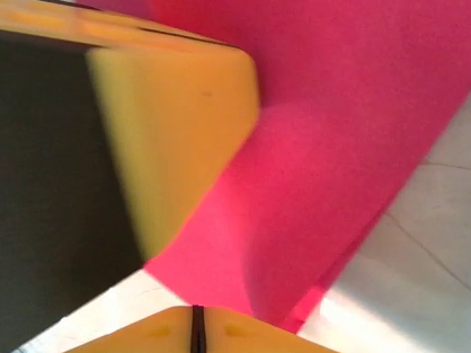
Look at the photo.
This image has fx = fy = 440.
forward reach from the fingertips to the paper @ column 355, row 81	1 cm.
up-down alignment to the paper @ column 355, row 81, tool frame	5 cm up.
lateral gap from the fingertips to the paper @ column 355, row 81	3 cm to the right.
